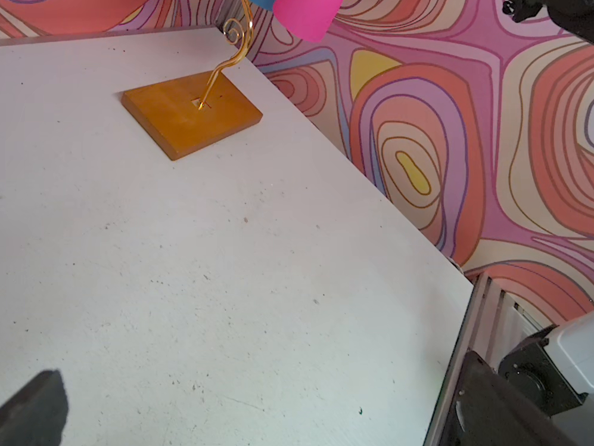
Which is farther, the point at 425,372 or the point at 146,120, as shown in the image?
the point at 425,372

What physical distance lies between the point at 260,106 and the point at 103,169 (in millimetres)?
343

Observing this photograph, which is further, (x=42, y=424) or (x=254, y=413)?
(x=254, y=413)

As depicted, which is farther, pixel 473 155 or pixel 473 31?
pixel 473 155

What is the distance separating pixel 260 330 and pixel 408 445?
0.202m

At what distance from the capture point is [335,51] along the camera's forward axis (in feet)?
2.567

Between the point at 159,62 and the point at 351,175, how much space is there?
0.396 meters

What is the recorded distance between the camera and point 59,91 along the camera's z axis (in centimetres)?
49.7

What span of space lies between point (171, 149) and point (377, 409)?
394 mm

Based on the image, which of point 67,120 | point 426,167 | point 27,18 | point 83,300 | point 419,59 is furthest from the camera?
point 426,167

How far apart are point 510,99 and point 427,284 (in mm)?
310

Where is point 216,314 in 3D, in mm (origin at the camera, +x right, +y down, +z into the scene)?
(-91, 91, 449)

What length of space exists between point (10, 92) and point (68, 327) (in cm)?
30.0

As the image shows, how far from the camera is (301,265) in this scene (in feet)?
1.842

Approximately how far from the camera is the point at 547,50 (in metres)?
0.614

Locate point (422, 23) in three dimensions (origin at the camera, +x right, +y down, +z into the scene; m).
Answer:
(0.216, -0.326, 0.684)

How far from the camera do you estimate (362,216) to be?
27.60 inches

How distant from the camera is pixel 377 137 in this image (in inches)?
31.77

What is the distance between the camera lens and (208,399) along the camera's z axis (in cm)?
39.7

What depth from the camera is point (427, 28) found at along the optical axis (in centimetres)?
68.3

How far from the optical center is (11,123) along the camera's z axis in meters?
0.432

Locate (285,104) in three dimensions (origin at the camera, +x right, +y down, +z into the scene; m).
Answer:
(-0.025, -0.224, 0.782)

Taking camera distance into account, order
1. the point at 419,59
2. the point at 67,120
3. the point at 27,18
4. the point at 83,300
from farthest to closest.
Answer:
the point at 419,59, the point at 27,18, the point at 67,120, the point at 83,300
